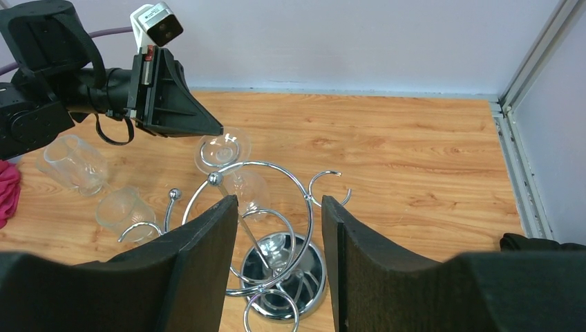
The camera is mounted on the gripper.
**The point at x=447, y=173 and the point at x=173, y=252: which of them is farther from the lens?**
the point at x=447, y=173

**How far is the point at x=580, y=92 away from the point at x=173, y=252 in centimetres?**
67.3 cm

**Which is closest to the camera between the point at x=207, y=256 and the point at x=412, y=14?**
the point at x=207, y=256

